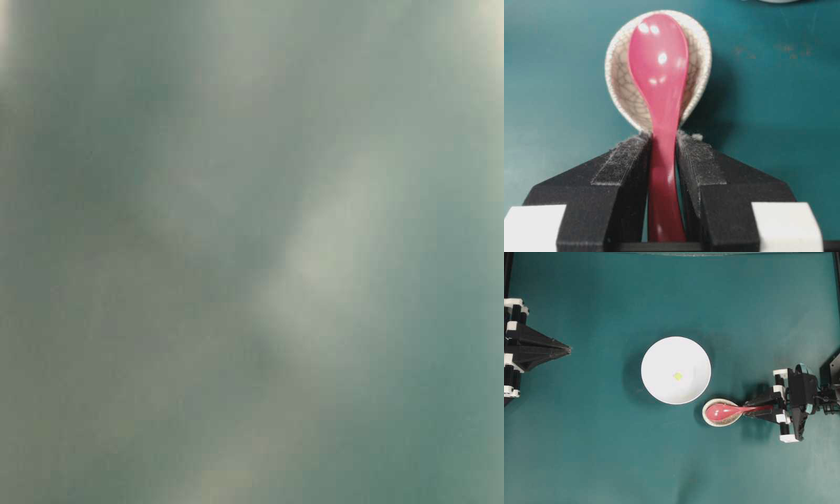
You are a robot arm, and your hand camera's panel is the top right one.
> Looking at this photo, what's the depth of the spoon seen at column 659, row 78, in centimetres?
around 17.7 centimetres
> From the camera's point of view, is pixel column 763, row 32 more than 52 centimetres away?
no
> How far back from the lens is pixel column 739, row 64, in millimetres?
around 221 millimetres
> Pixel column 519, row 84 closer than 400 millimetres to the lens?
yes
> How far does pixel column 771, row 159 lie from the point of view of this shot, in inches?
around 7.3 inches
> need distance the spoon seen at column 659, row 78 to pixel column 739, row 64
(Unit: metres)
around 0.069 metres
